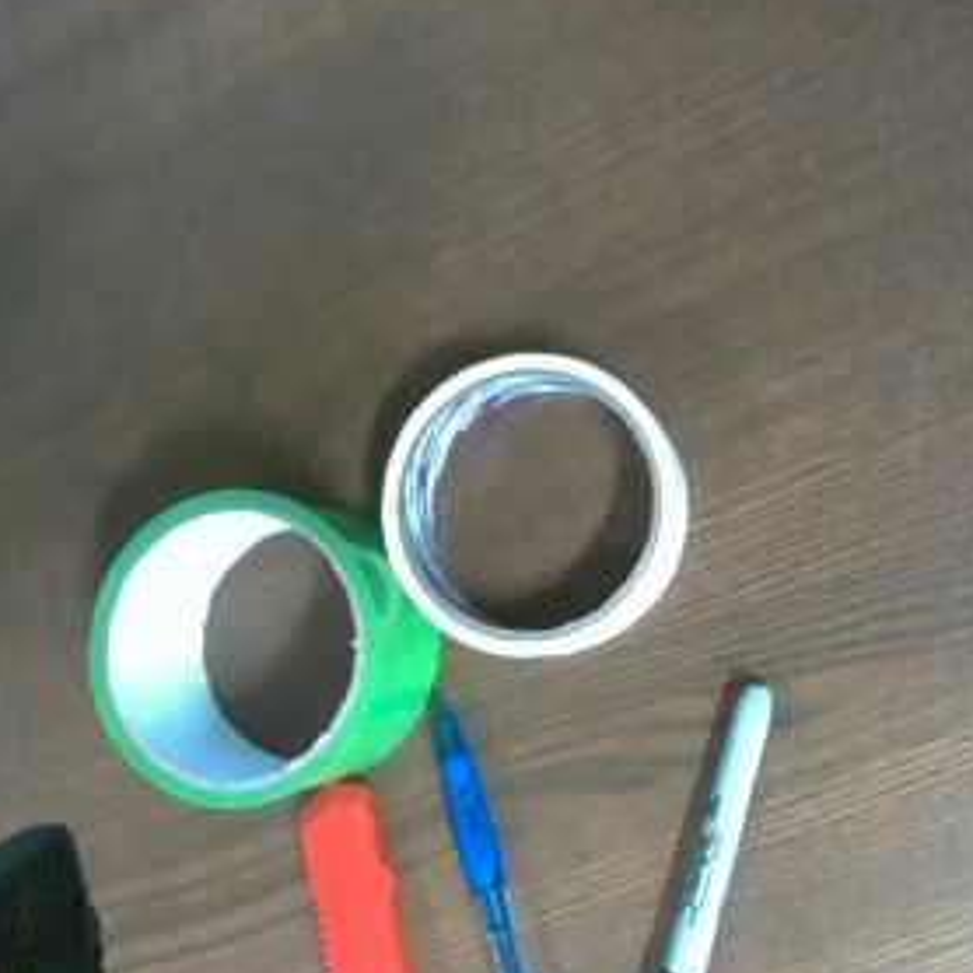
Is the green tape roll narrow enough to fit between gripper fingers opened all the way to 14 centimetres? Return a boolean.
True
Does the green tape roll need to be pushed right or left to be horizontally centred in the photo?
Right.
